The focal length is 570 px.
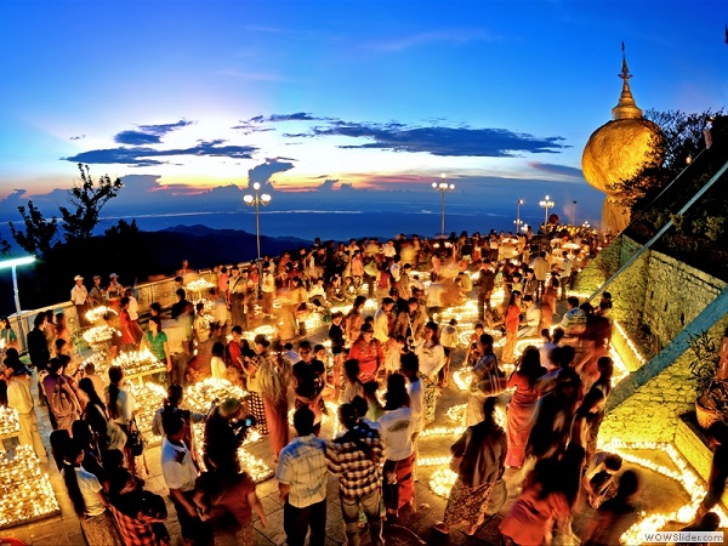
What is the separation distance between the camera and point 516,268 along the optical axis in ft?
48.3

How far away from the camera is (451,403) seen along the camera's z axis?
9312 mm

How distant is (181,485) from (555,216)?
26156mm

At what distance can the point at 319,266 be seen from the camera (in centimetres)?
1820

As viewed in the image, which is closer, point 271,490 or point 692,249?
point 271,490

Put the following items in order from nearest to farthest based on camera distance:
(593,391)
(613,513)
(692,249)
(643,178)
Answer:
(613,513) → (593,391) → (692,249) → (643,178)

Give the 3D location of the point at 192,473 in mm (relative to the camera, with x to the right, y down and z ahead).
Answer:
(-1510, 1767, 5000)

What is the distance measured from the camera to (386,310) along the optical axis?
994cm

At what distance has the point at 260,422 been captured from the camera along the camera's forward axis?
8219 mm

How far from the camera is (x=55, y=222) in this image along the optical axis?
112 feet

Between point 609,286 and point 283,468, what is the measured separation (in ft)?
38.4

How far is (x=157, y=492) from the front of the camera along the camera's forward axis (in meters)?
6.96

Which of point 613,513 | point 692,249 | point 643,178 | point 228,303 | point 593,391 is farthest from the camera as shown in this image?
point 643,178

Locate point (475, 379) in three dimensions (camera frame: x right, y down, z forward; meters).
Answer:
(1.21, 1.16, 6.20)

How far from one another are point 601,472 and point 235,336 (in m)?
5.36

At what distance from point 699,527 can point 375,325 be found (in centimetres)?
617

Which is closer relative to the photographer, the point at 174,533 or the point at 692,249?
the point at 174,533

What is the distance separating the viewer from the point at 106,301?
48.0 feet

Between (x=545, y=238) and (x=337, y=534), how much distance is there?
80.9 ft

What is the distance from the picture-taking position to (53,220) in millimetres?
34094

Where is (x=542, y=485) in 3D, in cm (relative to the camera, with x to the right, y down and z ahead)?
(141, 167, 446)

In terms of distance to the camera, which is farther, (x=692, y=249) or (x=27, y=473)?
(x=692, y=249)

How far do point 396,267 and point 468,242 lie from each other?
8.77m
